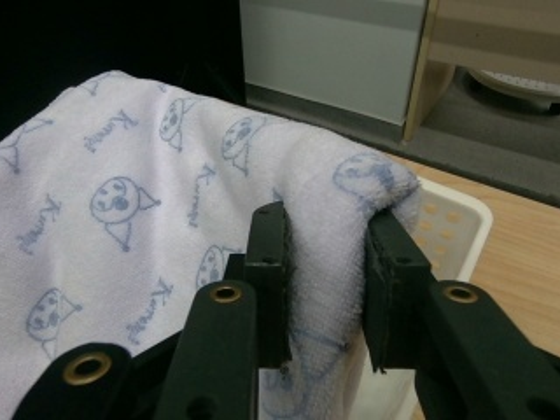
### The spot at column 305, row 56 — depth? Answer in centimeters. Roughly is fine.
The depth is 142 centimeters.

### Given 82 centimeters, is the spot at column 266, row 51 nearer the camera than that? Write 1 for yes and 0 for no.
0

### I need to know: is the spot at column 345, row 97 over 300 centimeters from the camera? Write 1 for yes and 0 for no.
0

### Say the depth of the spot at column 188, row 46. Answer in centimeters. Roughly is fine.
121 centimeters or so.

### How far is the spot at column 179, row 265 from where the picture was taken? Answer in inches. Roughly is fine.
6 inches.

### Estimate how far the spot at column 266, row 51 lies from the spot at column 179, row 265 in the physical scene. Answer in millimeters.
~1496 millimeters

